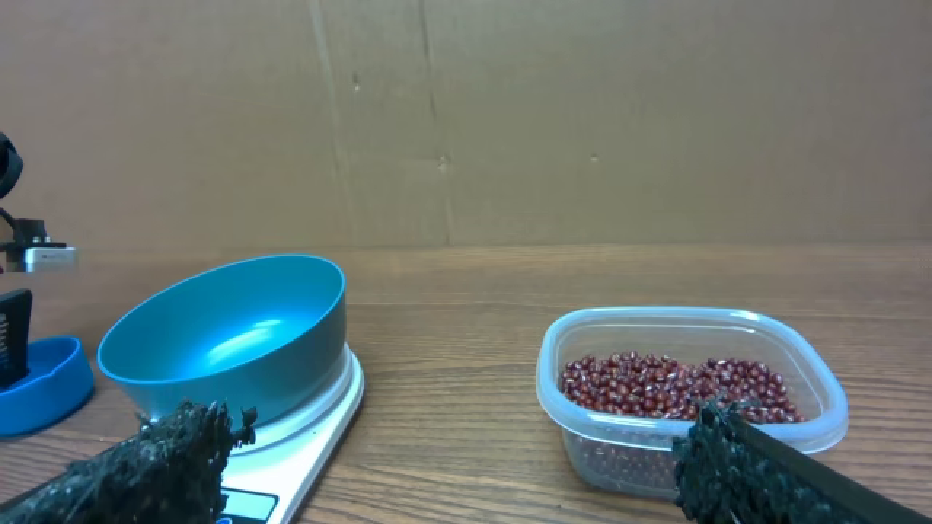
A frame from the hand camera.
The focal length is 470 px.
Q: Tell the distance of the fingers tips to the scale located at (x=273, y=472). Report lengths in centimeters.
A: 26.1 centimeters in a straight line.
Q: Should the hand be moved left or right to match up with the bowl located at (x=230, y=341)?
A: Looks like left.
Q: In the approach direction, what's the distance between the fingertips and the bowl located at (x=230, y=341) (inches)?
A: Roughly 10.5 inches ahead of the tips.
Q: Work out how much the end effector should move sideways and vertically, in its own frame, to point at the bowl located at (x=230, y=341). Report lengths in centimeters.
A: Go 20.2 centimeters left and 16.2 centimeters down.
